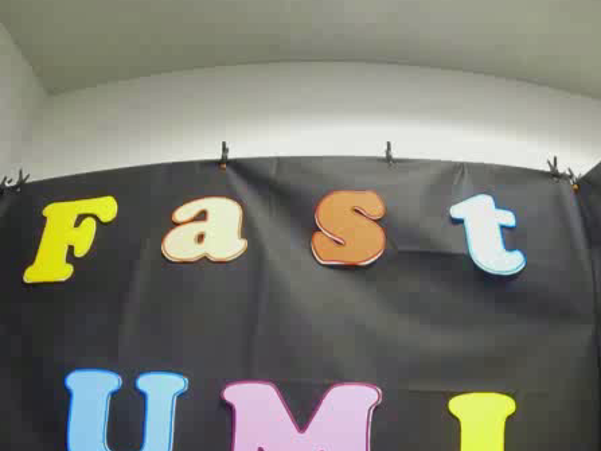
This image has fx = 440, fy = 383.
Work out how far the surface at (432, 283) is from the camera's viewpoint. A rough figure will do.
~107 cm.

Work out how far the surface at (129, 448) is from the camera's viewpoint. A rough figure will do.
~81 cm.

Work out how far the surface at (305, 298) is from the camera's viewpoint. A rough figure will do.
~105 cm.

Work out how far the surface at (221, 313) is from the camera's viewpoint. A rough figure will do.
~104 cm.

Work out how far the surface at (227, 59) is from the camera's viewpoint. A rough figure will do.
~254 cm.

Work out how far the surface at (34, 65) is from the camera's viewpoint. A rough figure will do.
~236 cm.

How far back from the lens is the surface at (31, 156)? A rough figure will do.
~221 cm.

